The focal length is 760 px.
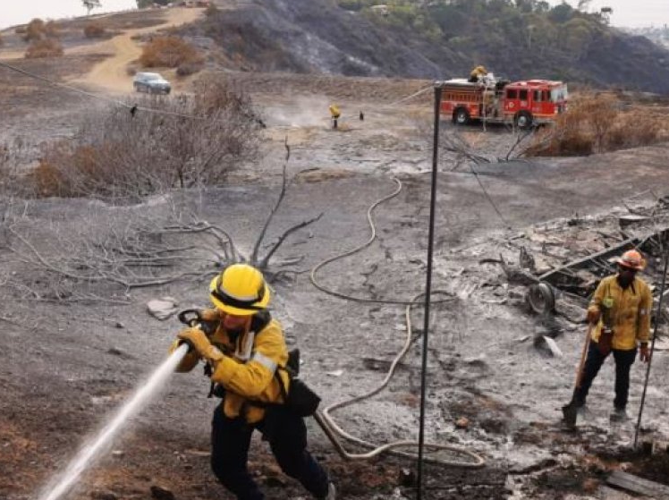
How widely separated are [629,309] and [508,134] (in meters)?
21.5

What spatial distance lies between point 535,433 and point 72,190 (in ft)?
36.9

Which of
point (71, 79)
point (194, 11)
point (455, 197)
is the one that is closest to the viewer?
point (455, 197)

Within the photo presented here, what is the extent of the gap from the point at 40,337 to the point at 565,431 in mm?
4911

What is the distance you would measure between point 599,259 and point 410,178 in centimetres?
591

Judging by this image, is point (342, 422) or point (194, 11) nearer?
point (342, 422)

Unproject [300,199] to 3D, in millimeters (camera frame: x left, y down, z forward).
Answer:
(649, -960, 14216)

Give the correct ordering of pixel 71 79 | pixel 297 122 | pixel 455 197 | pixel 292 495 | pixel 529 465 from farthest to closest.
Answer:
pixel 71 79 → pixel 297 122 → pixel 455 197 → pixel 529 465 → pixel 292 495

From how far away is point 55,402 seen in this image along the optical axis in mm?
5381

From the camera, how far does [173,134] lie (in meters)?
14.9

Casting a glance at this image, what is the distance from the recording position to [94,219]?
11.3m

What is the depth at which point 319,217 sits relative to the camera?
11971 mm

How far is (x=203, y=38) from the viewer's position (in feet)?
164

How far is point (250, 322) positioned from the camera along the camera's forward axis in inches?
152

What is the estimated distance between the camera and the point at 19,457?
4.40 meters

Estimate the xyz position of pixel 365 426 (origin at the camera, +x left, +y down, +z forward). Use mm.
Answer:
(-252, 1440, 6168)

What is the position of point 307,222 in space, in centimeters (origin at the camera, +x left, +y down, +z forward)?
(43, -43, 1175)

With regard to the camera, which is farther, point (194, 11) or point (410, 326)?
point (194, 11)

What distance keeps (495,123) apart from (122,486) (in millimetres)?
25420

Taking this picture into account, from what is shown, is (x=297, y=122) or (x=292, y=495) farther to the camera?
(x=297, y=122)

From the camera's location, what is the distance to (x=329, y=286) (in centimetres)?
1018

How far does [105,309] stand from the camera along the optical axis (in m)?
8.78

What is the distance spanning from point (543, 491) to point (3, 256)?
7.66m
